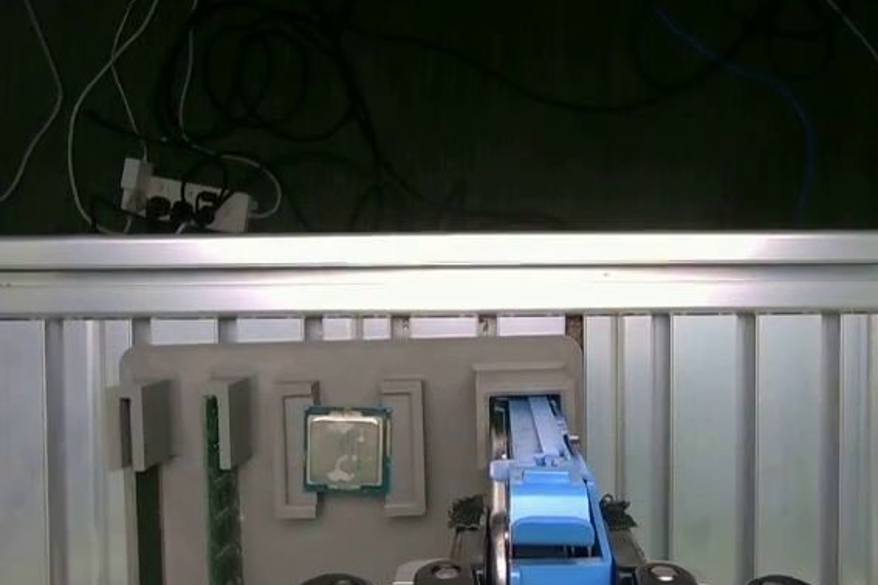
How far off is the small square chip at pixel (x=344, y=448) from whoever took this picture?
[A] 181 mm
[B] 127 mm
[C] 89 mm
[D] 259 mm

[D] 259 mm

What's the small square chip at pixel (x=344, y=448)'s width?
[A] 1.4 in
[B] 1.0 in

[A] 1.4 in

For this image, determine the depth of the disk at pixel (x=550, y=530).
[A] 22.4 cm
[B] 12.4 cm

[B] 12.4 cm

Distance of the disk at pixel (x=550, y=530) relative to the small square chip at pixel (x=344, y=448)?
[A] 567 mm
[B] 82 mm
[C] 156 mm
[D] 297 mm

[C] 156 mm

